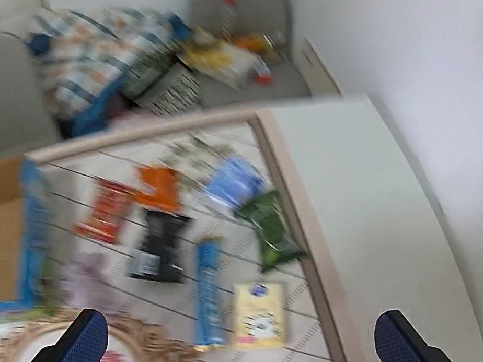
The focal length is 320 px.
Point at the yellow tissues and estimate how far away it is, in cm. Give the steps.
Position in the image: (260, 314)
Edges: (233, 315), (285, 315)
Apparent size = 285 - 233 = 52 px
Actual size ≈ 6.9 cm
Depth = focal length * actual size / apparent size = 320 * 6.9 / 52 = 42.5 cm
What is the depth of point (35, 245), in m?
0.41
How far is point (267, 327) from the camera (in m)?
0.41
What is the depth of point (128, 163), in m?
0.56
